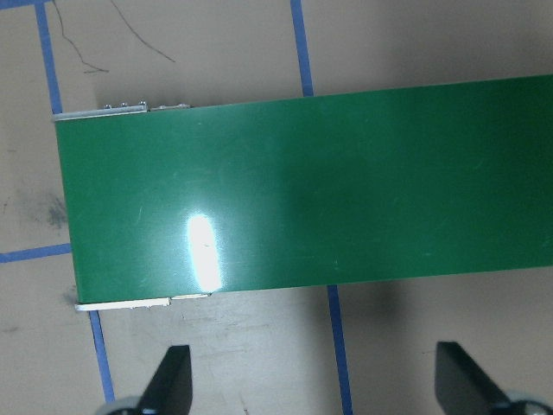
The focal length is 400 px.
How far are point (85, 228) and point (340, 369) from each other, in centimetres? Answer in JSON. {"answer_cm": 27.6}
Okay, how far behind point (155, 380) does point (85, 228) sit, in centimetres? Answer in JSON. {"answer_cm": 21.3}
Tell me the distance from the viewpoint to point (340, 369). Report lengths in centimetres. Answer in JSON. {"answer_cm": 40.2}
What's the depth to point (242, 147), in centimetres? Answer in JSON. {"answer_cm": 32.6}
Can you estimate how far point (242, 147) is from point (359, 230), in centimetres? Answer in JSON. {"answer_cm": 11.7}
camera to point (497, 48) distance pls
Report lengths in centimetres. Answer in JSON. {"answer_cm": 37.2}
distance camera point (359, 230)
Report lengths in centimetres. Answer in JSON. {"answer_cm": 33.0}
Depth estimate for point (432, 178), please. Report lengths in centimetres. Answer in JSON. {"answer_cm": 32.7}
